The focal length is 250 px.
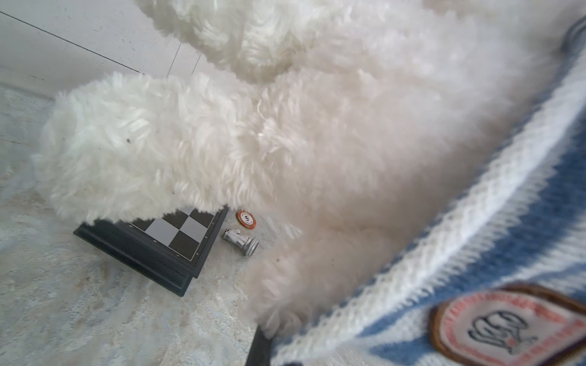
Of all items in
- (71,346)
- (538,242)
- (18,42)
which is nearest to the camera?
(538,242)

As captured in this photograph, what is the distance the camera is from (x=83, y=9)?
0.311 metres

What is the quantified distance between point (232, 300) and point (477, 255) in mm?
301

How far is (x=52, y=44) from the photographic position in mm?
314

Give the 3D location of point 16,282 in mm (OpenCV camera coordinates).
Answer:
(-224, 75, 178)

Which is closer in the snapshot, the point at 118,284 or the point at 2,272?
the point at 2,272

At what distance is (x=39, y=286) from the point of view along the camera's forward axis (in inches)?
7.35

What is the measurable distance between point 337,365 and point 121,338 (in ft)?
0.937

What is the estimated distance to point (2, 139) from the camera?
24.6 cm

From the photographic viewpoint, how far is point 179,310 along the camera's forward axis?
0.826 ft

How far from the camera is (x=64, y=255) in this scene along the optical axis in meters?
0.214

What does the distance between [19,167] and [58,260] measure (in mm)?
116

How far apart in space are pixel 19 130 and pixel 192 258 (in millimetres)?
249

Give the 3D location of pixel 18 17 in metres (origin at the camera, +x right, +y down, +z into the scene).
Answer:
(-0.337, -0.191, 0.283)

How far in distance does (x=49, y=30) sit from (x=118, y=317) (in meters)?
0.356

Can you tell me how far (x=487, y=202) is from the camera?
2.11 inches

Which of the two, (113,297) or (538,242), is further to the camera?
(113,297)

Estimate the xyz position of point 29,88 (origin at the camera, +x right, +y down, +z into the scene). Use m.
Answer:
(-0.373, -0.126, 0.323)

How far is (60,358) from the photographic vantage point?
0.550 feet

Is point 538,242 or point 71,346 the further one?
point 71,346

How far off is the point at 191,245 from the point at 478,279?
0.271 metres

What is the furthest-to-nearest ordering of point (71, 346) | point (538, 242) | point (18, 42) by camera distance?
point (18, 42)
point (71, 346)
point (538, 242)

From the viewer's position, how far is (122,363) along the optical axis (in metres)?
0.191
